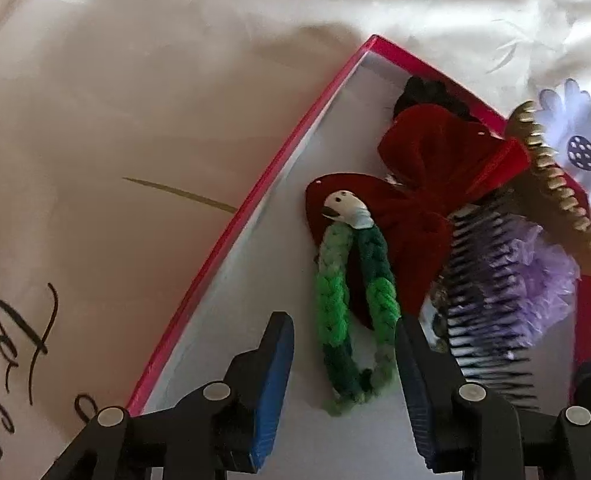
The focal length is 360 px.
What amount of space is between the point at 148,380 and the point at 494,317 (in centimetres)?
15.0

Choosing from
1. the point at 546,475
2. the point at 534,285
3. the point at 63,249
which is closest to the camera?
the point at 546,475

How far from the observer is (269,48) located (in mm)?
212

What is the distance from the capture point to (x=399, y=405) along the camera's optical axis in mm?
147

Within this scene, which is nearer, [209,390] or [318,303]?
[209,390]

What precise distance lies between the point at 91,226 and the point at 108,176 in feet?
0.087

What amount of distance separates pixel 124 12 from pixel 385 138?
7.87 inches

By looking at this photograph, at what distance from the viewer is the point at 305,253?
16.6 cm

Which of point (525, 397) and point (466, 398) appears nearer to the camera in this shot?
point (466, 398)

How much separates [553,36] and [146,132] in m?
0.389

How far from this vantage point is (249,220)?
0.150 metres

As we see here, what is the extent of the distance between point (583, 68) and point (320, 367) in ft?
1.322

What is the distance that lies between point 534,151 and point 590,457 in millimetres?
190

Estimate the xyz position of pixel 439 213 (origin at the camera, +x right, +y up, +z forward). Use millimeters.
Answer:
(68, 12, 164)

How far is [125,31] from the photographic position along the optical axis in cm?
19.4

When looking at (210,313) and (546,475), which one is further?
(210,313)

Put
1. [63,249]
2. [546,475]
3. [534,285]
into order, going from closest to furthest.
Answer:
[546,475], [63,249], [534,285]

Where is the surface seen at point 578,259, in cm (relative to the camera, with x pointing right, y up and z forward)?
(16.4, -1.3, 16.6)

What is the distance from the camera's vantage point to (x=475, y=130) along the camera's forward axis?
174 mm

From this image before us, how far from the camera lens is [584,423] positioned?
0.177 feet

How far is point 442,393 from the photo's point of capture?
0.252 feet

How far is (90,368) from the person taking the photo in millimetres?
123

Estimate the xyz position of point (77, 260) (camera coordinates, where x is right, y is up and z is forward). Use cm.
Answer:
(-9.5, -0.9, 13.9)
